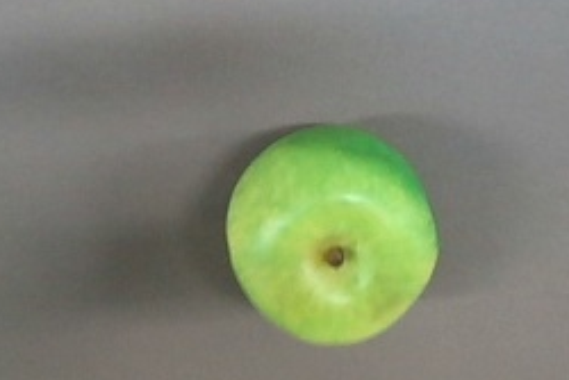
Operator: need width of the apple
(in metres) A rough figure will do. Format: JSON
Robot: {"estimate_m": 0.08}
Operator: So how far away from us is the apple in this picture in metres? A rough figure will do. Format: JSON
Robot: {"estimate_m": 0.32}
